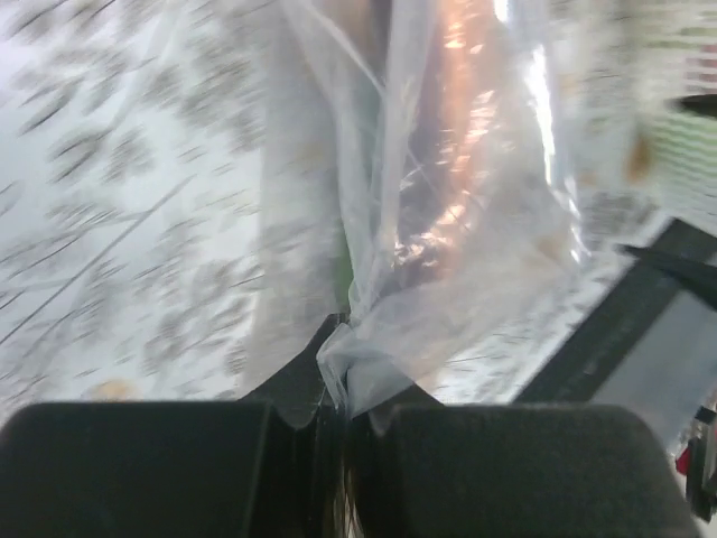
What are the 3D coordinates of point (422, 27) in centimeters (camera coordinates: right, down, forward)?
(3.9, -13.2, 23.5)

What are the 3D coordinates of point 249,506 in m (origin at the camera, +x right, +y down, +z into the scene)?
(-0.007, 0.015, 0.029)

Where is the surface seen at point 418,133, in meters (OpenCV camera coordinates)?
(0.040, -0.081, 0.255)

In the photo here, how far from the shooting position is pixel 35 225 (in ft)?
0.549

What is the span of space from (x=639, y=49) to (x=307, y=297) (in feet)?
1.094

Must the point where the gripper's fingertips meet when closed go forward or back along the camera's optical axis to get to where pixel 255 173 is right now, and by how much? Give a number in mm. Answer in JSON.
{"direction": "forward", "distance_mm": 59}

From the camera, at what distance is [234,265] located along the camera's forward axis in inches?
8.54

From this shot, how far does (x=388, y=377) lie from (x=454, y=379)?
0.274 meters

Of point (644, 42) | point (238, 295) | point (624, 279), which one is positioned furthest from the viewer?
point (624, 279)

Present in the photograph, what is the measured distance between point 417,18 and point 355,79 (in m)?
0.051

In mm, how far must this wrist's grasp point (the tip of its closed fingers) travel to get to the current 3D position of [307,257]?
95

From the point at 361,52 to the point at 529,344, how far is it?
0.291 metres

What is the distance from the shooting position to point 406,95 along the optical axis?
24.1 centimetres

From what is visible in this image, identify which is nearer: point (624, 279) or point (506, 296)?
point (506, 296)

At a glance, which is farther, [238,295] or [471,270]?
[471,270]

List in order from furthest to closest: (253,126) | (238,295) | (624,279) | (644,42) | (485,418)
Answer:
(624,279), (644,42), (238,295), (253,126), (485,418)

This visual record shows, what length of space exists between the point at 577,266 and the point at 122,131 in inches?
14.74

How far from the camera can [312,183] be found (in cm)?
22.6

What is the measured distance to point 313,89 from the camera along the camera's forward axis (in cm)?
21.0

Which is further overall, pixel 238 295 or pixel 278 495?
pixel 238 295

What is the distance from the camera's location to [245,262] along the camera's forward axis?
0.721 feet

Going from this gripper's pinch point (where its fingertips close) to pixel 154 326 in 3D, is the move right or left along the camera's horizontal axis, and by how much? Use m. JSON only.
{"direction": "left", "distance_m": 0.090}

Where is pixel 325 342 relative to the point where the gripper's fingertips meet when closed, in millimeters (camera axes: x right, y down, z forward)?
(-5, 0, -36)

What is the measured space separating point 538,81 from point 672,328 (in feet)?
1.535

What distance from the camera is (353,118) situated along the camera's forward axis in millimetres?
224

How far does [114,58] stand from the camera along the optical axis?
0.165 meters

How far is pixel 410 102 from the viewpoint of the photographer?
24.5 centimetres
